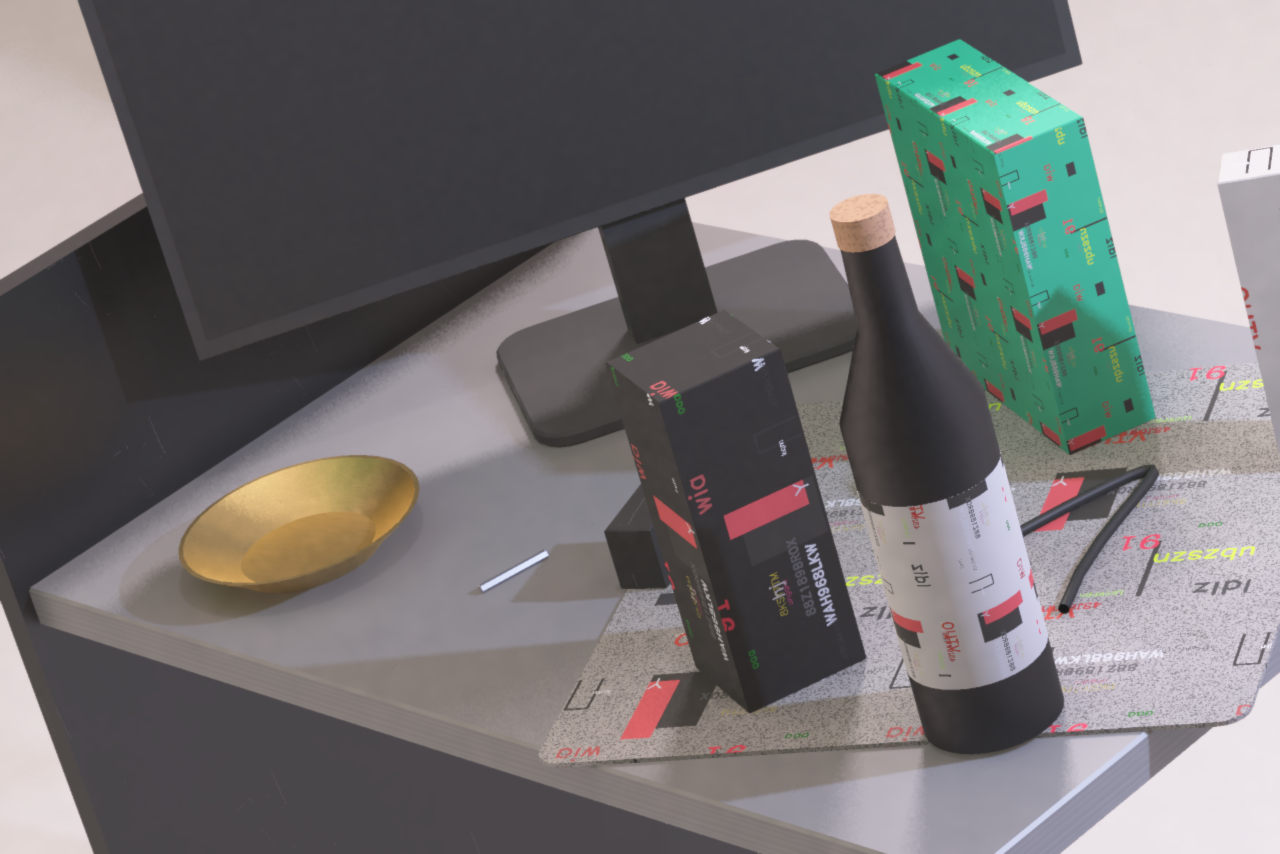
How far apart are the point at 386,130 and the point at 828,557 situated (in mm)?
490

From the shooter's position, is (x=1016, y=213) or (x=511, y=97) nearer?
(x=1016, y=213)

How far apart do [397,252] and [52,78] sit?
111.14 inches

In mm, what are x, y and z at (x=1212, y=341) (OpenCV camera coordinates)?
(338, -50, 2865)

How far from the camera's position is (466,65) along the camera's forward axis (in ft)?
9.631

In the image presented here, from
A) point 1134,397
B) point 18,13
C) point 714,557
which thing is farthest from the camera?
point 18,13

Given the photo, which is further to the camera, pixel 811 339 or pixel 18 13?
pixel 18 13

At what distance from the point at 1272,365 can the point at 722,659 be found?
0.345 meters

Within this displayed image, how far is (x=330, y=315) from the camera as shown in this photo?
9.782 feet

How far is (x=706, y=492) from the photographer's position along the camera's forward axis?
8.400ft

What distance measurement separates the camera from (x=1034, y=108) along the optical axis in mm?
2734

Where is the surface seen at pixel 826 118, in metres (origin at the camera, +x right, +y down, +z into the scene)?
(0.115, -0.190, 3.000)

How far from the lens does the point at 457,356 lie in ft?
10.240

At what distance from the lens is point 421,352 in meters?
3.141

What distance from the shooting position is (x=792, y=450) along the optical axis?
2574 millimetres

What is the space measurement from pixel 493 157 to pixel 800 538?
18.36 inches

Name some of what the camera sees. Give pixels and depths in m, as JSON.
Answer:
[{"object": "monitor", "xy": [511, 155], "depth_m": 2.965}]

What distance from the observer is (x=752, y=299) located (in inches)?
120.37
